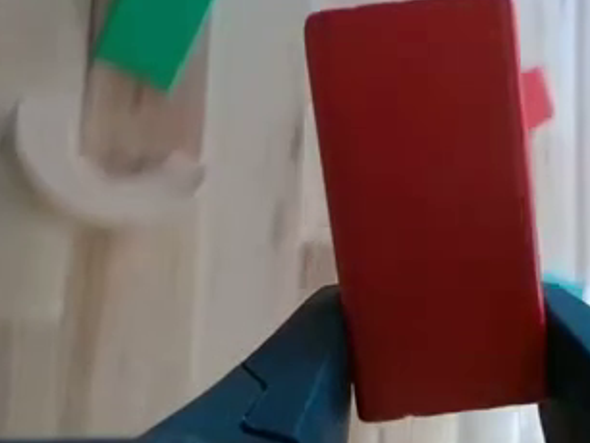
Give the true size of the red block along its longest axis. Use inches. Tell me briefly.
Probably 2.3 in.
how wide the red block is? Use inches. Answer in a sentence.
My estimate is 1.1 in.
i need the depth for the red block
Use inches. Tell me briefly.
About 3.4 in from the camera.
